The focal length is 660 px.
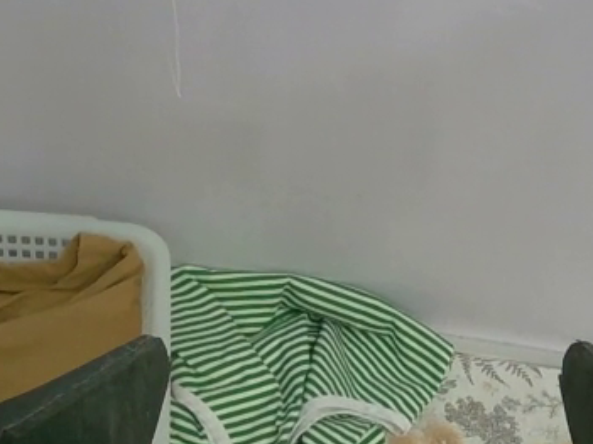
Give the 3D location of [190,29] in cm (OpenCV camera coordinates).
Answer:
(-7.3, -13.4, 48.1)

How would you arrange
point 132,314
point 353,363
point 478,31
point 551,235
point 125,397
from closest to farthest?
point 125,397
point 478,31
point 132,314
point 551,235
point 353,363

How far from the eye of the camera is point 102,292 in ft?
1.84

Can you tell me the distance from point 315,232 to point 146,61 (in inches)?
8.44

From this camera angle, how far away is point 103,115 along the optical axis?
54.0 cm

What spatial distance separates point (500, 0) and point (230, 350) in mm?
374

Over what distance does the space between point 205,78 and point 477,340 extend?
1.363 feet

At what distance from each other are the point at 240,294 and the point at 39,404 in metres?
0.55

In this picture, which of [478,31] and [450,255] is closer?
[478,31]

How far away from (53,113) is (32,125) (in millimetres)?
23

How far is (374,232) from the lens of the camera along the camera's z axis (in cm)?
61.6

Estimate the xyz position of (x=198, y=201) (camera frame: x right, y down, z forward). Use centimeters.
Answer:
(-8.5, -1.7, 60.2)

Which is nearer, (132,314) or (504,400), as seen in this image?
(132,314)

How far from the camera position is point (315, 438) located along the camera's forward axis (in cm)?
56.4

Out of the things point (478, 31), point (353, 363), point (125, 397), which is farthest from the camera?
point (353, 363)

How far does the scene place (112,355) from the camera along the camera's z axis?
13.1cm

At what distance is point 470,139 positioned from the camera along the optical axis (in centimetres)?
53.2

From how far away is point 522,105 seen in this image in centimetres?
50.5

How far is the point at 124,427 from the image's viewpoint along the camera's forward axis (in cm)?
12.7

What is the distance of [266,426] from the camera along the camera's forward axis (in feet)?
1.87

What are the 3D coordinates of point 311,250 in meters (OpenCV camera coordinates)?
(0.016, 0.029, 0.641)

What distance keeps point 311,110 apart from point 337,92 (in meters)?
0.03

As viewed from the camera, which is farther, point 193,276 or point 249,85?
point 193,276
